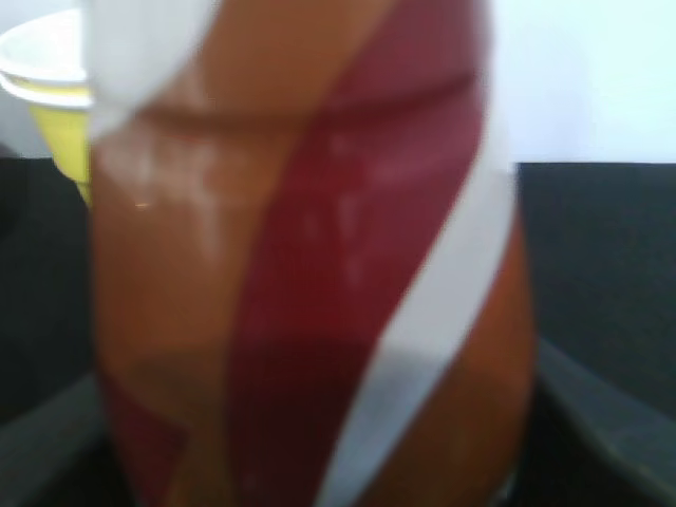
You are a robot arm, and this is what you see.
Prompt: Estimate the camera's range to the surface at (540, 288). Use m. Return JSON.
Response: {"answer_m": 0.208}

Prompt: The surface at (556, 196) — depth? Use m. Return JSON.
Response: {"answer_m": 0.255}

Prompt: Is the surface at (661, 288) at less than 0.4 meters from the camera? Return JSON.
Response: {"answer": true}

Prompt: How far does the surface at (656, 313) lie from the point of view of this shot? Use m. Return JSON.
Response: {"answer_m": 0.194}

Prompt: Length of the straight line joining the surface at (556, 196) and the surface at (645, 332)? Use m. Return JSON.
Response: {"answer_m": 0.086}

